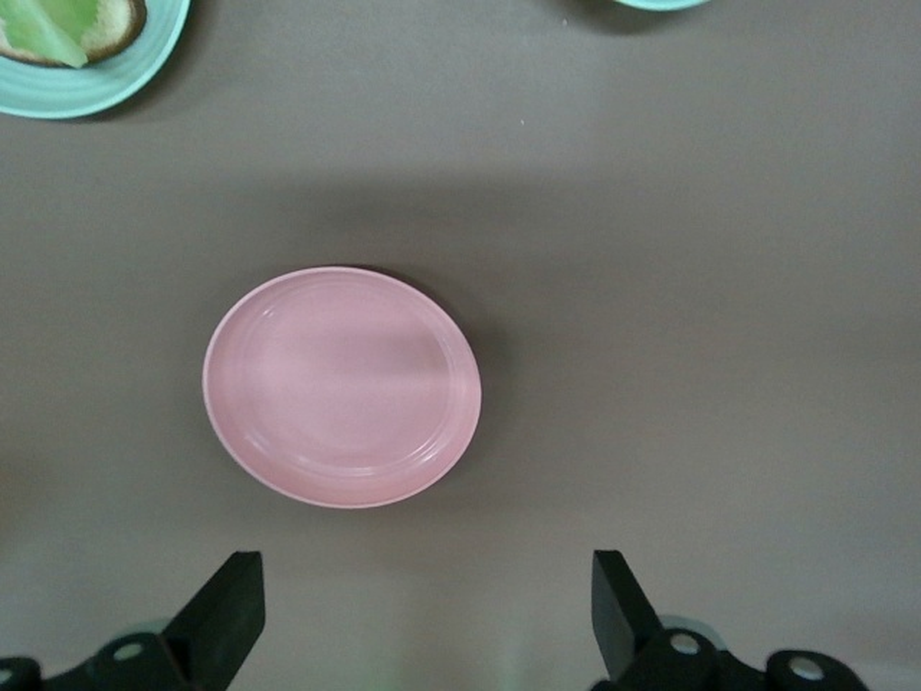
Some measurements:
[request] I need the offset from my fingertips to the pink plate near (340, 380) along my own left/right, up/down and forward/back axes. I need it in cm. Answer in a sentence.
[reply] That's 8.4cm left, 1.8cm up and 25.8cm forward.
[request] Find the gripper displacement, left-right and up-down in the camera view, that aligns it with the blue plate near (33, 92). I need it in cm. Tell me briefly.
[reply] Approximately 24.3cm left and 19.9cm up.
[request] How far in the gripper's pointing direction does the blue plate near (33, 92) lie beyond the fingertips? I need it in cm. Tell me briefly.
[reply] Something like 17.8cm.
